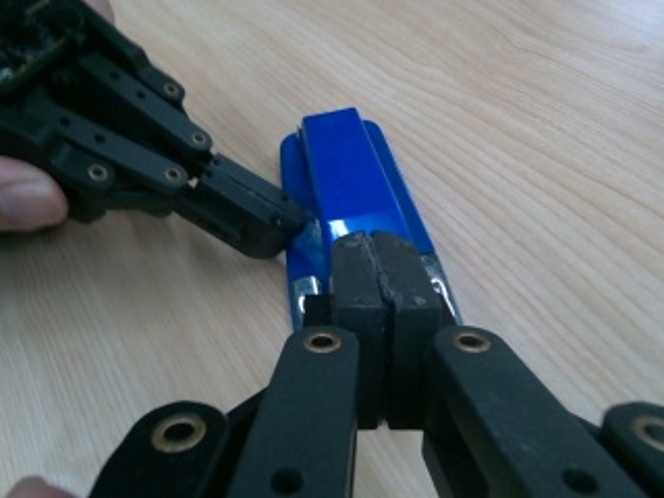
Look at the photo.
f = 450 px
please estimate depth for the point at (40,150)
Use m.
0.124 m

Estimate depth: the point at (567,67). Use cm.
23.8 cm

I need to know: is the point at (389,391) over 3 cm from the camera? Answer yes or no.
yes

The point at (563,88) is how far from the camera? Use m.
0.228 m

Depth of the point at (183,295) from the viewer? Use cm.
18.0 cm

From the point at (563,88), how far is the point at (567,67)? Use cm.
1.9 cm

